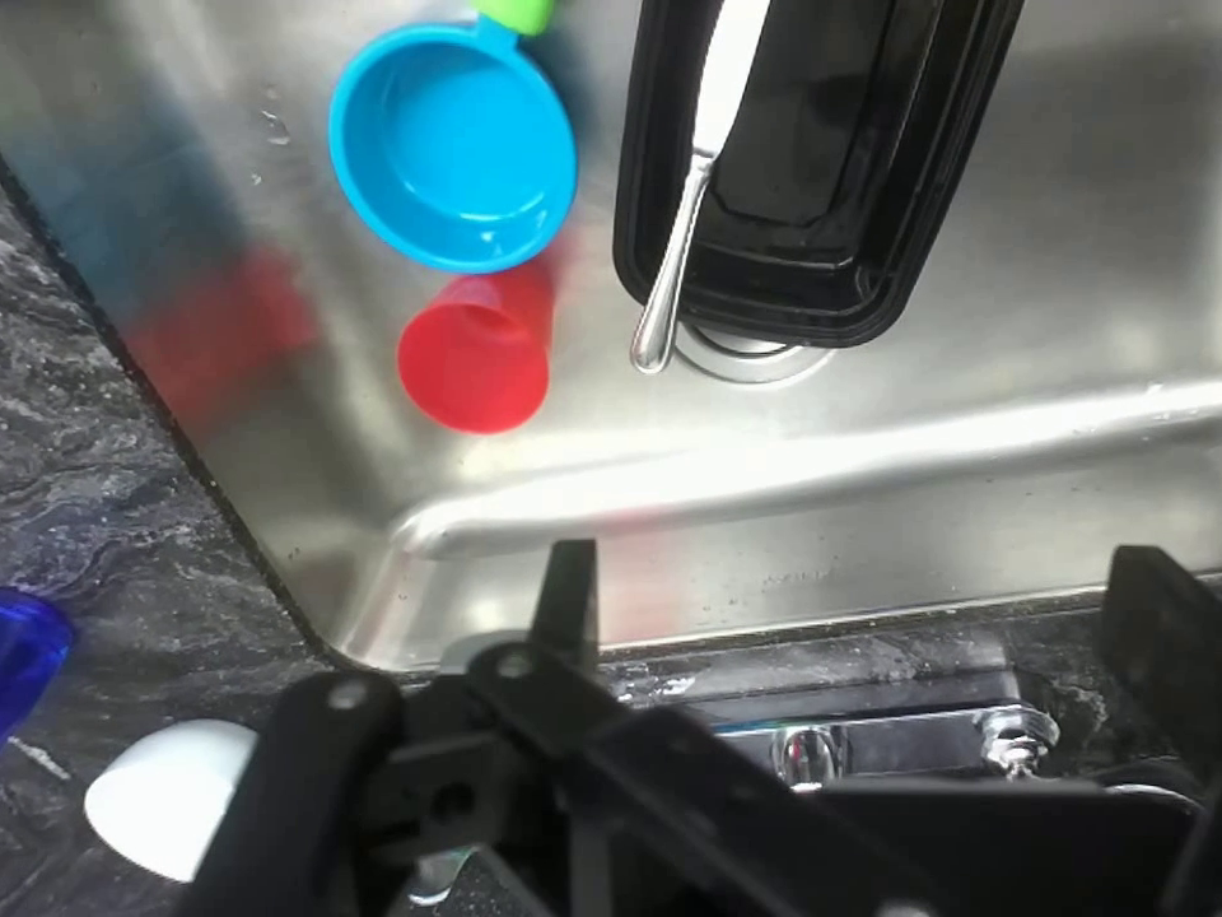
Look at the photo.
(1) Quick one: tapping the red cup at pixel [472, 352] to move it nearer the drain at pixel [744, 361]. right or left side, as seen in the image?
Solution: Left.
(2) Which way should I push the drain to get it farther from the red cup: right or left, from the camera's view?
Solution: Right.
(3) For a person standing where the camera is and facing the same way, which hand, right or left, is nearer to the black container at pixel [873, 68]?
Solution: Right.
